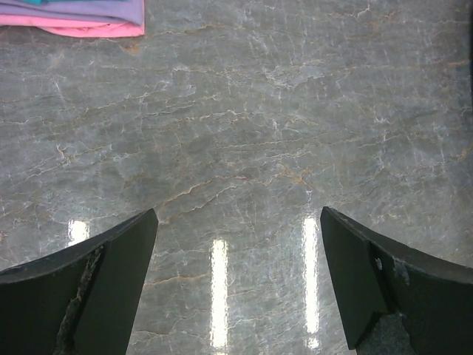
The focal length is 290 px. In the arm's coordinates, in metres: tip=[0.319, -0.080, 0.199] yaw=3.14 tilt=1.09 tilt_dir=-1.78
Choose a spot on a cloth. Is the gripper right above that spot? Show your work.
Cloth: at (102, 11)
Where the gripper would land: (178, 221)
Gap right in the picture ~ -0.088 m
Gap up in the picture ~ 0.207 m
Picture right, in the arm's axes = (cos(yaw), sin(yaw)) = (cos(3.14), sin(3.14)) = (-1.000, 0.002)
Picture up, in the arm's axes = (-sin(yaw), cos(yaw)) = (-0.002, -1.000)
Move = gap right * picture right + gap up * picture up = -0.088 * (-1.000, 0.002) + 0.207 * (-0.002, -1.000) = (0.088, -0.207) m
New position = tip + move = (0.319, -0.080) + (0.088, -0.207) = (0.407, -0.287) m
Length of the move = sqrt(0.088**2 + (-0.207)**2) = 0.225 m
Lined up (within 0.02 m)? 0.225 >= 0.02, so no
